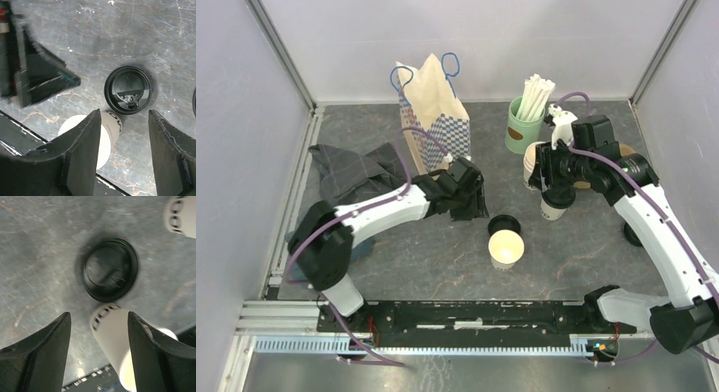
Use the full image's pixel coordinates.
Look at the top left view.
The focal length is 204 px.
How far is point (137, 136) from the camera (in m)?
0.40
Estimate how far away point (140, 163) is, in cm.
40.5
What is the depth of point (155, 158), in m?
0.11
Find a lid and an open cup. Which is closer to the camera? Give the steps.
Lid: pixel (129, 90), depth ≈ 39.7 cm
Open cup: pixel (104, 146), depth ≈ 30.0 cm
Compare the depths: 30.0 < 39.7
Answer: open cup
